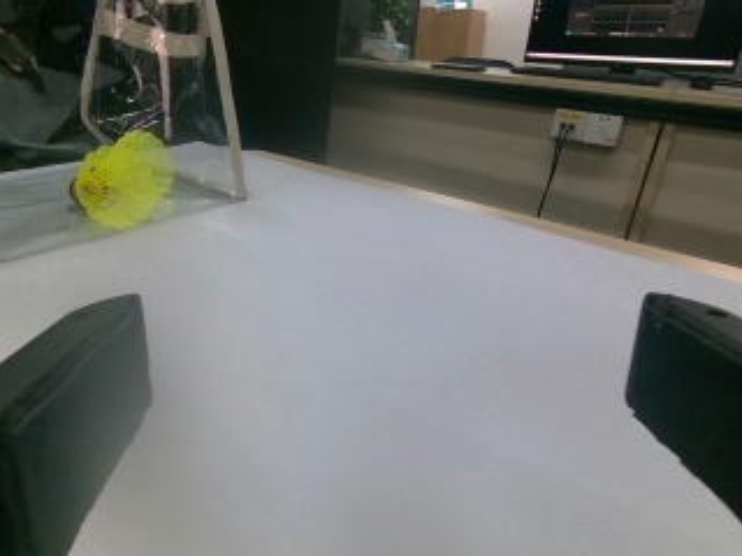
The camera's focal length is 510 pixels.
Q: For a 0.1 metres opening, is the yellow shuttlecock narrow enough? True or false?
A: True
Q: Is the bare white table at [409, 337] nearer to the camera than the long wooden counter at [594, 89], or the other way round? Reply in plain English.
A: For the long wooden counter versus the bare white table, closer to the camera is the bare white table.
